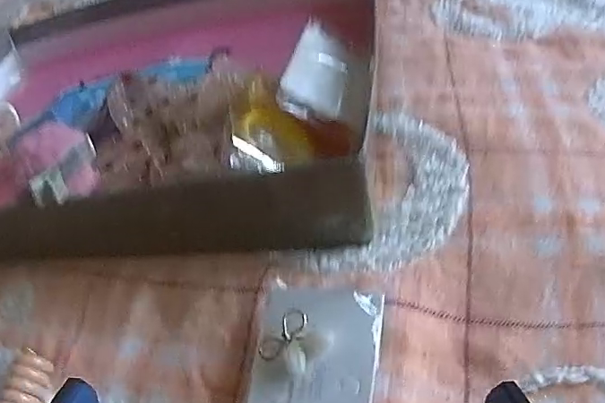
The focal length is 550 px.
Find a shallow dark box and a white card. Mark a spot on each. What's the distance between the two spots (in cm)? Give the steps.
Shallow dark box: at (116, 225), depth ≈ 21.3 cm
White card: at (311, 390), depth ≈ 16.1 cm
Offset in the image plane ≈ 9.2 cm
Depth offset = 21.3 − 16.1 = 5.2 cm
Straight-line distance = √(offset in the image plane² + depth offset²) = √(9.2² + 5.2²) = 10.6 cm
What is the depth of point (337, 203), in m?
0.194
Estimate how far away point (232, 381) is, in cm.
18.4
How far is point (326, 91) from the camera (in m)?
0.217
